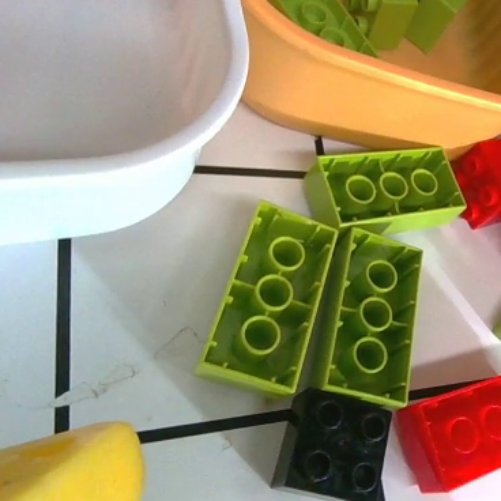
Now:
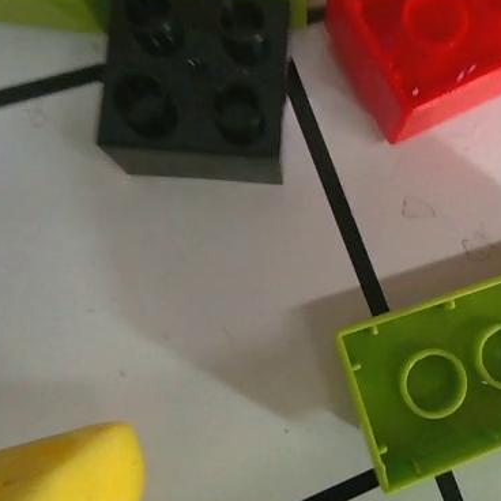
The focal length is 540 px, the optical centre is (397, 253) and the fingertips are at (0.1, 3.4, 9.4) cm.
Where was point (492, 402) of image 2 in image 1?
out of view
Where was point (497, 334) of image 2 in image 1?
out of view
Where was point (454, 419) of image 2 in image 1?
out of view
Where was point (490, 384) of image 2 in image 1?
out of view
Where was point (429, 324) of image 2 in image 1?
out of view
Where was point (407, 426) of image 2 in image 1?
out of view
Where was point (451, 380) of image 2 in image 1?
out of view
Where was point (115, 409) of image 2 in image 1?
out of view
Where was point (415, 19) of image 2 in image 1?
[453, 434]
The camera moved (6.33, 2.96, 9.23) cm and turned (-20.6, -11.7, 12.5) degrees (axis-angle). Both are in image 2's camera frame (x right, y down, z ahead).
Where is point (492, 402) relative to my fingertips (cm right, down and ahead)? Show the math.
Match in image 1: out of view, so can't triangulate
Depth by eye ≈ 11.2 cm
Right of the camera = (x - centre x) × depth / focal length = (492 - 397) × 11.2 / 540 = 2.0 cm
Down from the camera = (y - centre y) × depth / focal length = (402 - 253) × 11.2 / 540 = 3.1 cm
From the fingertips = (right, down, depth) - fingertips = (2.0, 3.1, 11.2) - (0.1, 3.4, 9.4) = (1.9, -0.3, 1.8) cm
Between the fingers? no
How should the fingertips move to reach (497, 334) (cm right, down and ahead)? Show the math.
Match in image 1: out of view, so can't triangulate
Depth by eye ≈ 11.3 cm
Right of the camera = (x - centre x) × depth / focal length = (497 - 397) × 11.3 / 540 = 2.1 cm
Down from the camera = (y - centre y) × depth / focal length = (334 - 253) × 11.3 / 540 = 1.7 cm
From the fingertips = (right, down, depth) - fingertips = (2.1, 1.7, 11.3) - (0.1, 3.4, 9.4) = (2.0, -1.7, 1.9) cm
Between the fingers? no
